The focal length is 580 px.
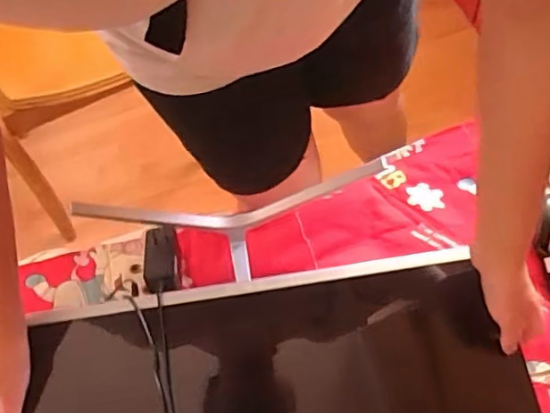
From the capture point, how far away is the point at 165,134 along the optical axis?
1.464 m

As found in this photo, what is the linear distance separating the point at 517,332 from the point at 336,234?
0.289m

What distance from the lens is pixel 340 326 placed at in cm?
97.4

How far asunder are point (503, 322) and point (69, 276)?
51.6 cm

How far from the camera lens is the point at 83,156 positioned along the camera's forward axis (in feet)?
4.606

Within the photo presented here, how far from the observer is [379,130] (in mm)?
965

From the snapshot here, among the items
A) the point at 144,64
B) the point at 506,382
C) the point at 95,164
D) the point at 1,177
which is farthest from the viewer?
the point at 95,164

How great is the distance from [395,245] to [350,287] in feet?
0.636

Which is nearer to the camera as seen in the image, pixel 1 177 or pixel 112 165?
pixel 1 177

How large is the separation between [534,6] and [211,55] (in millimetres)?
269

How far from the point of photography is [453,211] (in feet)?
2.660

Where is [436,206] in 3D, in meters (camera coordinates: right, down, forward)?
(0.224, 0.001, 0.812)

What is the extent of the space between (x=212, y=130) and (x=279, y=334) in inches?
15.90

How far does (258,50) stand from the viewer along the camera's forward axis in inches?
21.62

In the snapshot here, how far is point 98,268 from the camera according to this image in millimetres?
760

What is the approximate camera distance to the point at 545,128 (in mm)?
423

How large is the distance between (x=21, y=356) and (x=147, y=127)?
97.1cm

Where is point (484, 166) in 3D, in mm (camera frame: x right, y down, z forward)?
(173, -33, 483)

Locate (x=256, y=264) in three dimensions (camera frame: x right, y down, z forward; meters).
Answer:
(-0.023, 0.073, 0.741)

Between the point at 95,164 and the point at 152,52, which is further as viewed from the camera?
the point at 95,164

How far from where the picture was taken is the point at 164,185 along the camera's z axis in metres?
1.441

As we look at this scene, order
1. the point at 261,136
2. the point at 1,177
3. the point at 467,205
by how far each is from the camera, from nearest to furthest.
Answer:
the point at 1,177 < the point at 261,136 < the point at 467,205

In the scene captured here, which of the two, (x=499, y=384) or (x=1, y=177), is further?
(x=499, y=384)
